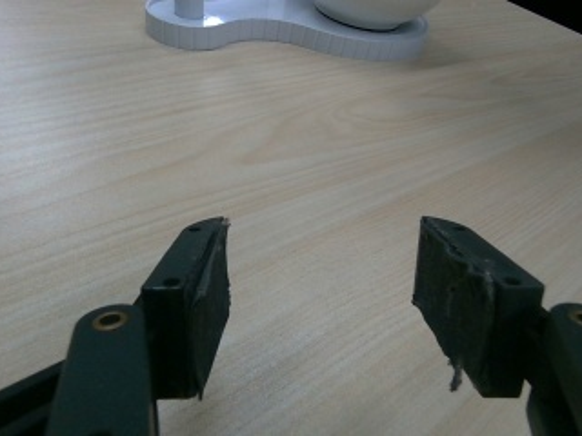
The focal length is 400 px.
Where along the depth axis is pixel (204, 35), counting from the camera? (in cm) About 25.9 cm.
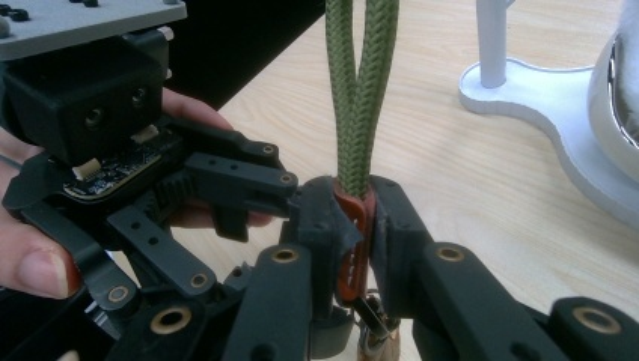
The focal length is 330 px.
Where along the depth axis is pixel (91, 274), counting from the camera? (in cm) About 10.8 cm.
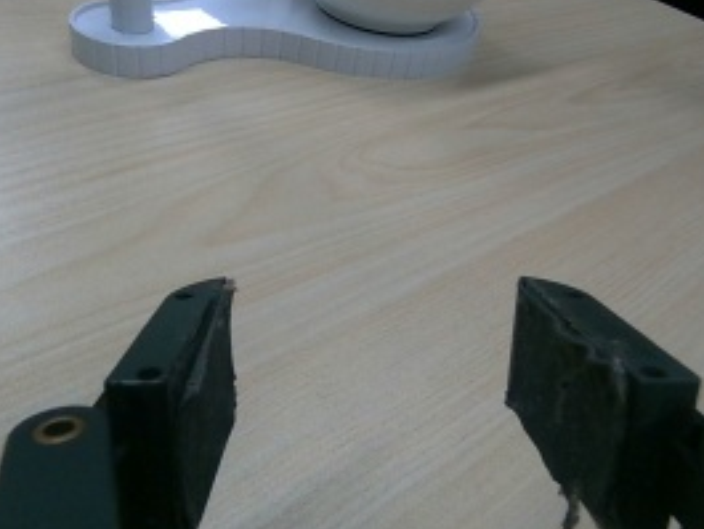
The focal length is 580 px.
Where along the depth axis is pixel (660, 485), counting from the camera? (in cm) About 7.2 cm.
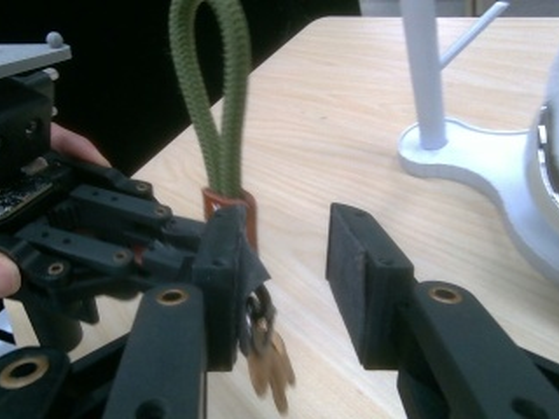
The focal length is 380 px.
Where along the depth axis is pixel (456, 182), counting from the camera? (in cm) About 30.9 cm.
